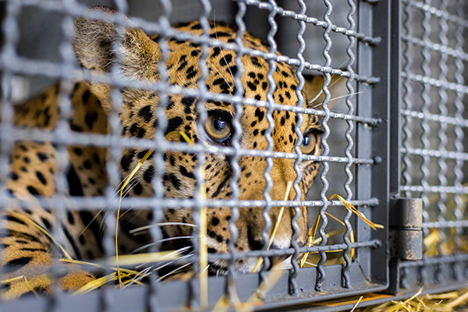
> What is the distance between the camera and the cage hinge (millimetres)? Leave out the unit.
646
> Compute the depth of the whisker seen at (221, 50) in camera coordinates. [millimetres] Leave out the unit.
690
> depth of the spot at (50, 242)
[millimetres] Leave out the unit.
702
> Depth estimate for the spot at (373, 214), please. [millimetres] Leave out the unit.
658
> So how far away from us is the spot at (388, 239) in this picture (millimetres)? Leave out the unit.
646
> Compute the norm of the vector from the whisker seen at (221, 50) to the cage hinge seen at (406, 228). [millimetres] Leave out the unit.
259
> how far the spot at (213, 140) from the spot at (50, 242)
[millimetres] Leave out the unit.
207
